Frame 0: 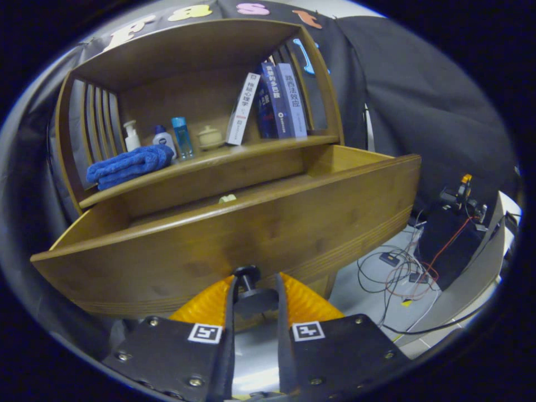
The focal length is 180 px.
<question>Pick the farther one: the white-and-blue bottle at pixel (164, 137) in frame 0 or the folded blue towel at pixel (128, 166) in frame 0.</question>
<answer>the white-and-blue bottle</answer>
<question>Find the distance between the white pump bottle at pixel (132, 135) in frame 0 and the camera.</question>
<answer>40.3 centimetres</answer>
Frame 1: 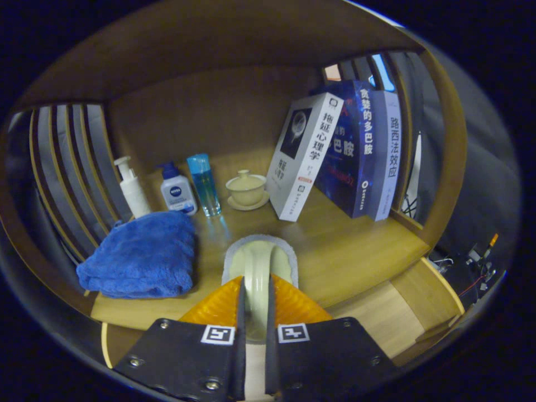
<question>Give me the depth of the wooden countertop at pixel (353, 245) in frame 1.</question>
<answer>24.0 centimetres</answer>
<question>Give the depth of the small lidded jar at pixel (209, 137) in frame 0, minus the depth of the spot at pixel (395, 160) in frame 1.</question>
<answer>24.1 centimetres</answer>
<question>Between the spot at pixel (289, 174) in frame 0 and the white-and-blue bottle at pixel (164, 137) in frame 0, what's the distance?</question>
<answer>38.9 centimetres</answer>
